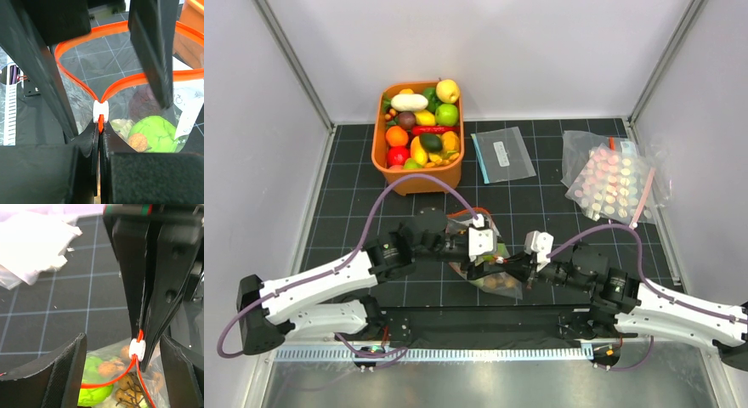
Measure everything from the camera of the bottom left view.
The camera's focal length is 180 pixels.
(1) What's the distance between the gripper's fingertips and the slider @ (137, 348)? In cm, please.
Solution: Around 1.5 centimetres, I'd say.
